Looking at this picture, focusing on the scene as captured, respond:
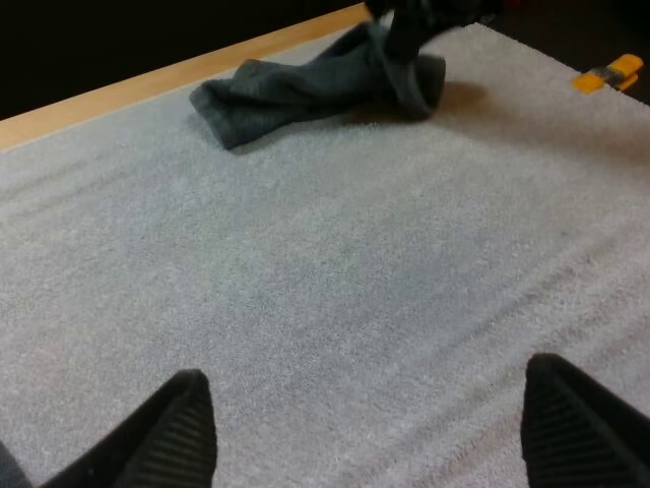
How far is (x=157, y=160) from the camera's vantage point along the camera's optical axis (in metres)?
0.58

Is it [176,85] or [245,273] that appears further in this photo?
[176,85]

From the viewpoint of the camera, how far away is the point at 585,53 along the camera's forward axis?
76.4 centimetres

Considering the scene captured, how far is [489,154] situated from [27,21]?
59.4 centimetres

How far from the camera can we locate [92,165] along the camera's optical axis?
0.58m

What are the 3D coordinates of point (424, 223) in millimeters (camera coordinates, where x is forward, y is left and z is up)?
(530, -74, 27)

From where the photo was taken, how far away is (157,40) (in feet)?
2.55

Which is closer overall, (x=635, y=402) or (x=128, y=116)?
(x=635, y=402)

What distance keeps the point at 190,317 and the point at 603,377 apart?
293 mm

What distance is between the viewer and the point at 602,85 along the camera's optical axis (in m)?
0.70

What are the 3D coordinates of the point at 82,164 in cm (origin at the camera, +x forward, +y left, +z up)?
(57.8, 23.7, 8.4)

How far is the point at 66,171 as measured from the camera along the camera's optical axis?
57.0cm

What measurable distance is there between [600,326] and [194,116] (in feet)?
1.42

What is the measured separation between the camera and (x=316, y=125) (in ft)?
2.08

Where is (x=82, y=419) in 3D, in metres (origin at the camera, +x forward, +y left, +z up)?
(0.395, 0.162, -0.104)

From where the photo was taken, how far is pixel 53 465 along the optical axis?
373mm

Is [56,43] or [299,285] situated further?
[56,43]

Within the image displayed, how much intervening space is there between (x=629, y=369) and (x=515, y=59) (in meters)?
0.44

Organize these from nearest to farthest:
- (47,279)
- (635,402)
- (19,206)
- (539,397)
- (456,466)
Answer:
(539,397), (456,466), (635,402), (47,279), (19,206)

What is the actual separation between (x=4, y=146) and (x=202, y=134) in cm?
18.6

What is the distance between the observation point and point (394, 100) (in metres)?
0.66

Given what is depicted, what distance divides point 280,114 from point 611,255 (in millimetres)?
336

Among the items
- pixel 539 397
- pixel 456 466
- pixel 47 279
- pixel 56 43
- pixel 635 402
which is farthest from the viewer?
pixel 56 43
